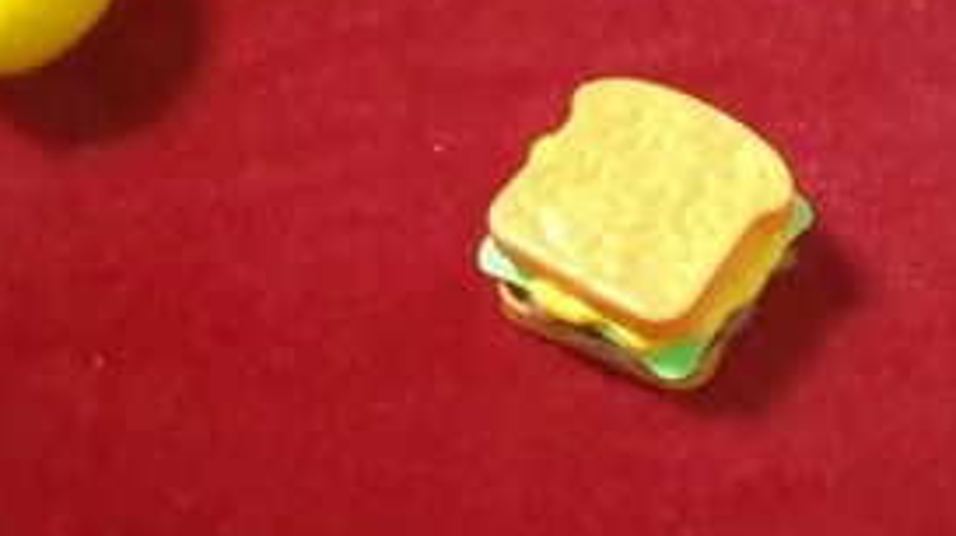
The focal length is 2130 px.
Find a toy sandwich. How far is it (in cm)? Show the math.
Pixel: (646, 222)
Opposite edges: (567, 343), (717, 110)
Size in the image = √((717 - 567)² + (343 - 110)²) = 277 px
Physical size ≈ 5.7 cm
Depth = focal length · physical size / size in the image = 2130 · 5.7 / 277 = 43.8 cm
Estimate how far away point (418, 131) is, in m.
0.478
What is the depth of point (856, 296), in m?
0.447
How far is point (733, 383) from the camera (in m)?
0.433
